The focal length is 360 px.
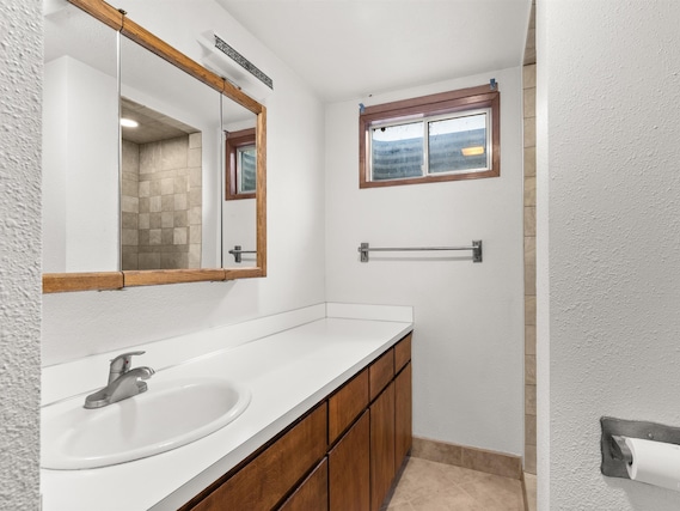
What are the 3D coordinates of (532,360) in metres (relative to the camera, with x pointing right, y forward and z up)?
(1.02, 1.90, -0.56)

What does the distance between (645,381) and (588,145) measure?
51 centimetres

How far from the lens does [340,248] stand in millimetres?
2597

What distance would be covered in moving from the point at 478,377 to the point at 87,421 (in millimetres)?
1973

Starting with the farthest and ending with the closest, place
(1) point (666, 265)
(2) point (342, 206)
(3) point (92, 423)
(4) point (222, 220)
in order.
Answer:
(2) point (342, 206) → (4) point (222, 220) → (3) point (92, 423) → (1) point (666, 265)

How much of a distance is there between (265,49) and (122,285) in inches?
59.0

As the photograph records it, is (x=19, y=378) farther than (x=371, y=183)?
No

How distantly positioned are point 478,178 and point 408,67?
31.3 inches

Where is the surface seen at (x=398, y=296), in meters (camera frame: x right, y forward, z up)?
(0.39, 2.42, -0.27)

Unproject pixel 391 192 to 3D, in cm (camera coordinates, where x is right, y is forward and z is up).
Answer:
(35, 245, 43)

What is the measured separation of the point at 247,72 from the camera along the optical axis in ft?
5.75

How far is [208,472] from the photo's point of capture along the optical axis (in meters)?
0.74

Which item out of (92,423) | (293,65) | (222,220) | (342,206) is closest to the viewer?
(92,423)

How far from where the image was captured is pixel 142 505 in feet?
2.07

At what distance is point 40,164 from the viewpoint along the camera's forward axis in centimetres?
38

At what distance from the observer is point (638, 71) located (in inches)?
29.2

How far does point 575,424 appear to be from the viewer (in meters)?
0.78

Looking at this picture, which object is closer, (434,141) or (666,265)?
(666,265)

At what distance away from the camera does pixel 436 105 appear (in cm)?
236

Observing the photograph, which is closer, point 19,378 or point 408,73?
point 19,378

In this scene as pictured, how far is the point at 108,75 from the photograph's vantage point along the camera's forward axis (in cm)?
117

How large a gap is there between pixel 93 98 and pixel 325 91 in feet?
5.33

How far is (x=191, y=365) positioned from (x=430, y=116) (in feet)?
6.79
